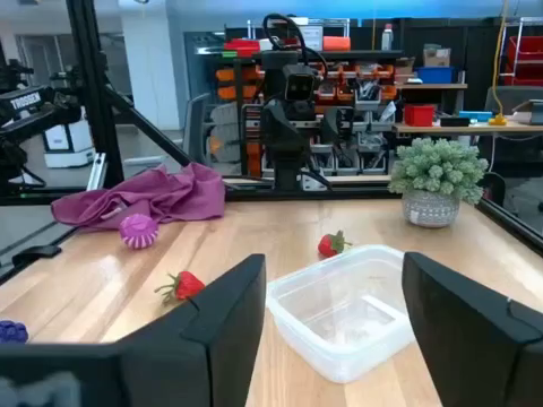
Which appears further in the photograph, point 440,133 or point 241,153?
point 241,153

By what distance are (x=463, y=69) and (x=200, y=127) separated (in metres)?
3.370

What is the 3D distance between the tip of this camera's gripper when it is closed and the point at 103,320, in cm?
37.6

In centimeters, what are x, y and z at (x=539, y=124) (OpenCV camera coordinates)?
(175.2, -51.6, 225.2)

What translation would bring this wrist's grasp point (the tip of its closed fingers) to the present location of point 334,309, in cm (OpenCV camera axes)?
(5.2, 9.9, 29.4)

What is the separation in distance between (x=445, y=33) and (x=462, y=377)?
485.9 centimetres

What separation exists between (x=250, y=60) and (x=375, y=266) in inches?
94.68

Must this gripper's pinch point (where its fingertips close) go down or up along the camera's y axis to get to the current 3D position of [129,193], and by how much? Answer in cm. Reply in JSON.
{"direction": "up", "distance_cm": 3.6}

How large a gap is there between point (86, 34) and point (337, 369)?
70.1 cm

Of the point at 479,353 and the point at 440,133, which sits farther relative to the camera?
the point at 440,133

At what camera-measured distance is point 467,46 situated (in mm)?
3996

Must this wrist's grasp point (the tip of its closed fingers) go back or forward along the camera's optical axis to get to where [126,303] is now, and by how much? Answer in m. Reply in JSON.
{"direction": "forward", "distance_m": 0.327}

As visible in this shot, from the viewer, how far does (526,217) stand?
278.1 cm

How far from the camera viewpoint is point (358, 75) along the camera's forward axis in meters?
2.114

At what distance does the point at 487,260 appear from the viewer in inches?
19.13

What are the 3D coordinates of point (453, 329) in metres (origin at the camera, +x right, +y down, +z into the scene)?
(0.038, 0.026, 0.073)

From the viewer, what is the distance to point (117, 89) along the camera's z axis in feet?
2.401

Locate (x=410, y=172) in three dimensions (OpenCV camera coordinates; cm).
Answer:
(22.0, -4.9, 56.4)

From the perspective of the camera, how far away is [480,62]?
398.4 cm

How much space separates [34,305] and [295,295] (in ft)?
1.015

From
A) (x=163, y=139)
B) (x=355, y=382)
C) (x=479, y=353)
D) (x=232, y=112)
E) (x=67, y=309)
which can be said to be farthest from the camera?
(x=232, y=112)

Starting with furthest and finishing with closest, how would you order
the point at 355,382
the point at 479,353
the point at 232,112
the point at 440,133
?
the point at 232,112, the point at 440,133, the point at 355,382, the point at 479,353

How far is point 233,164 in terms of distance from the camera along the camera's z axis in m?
2.971

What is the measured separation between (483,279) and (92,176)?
0.686 m

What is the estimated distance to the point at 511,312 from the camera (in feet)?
0.210

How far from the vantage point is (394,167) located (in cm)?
60.8

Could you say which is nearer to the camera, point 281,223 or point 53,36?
point 281,223
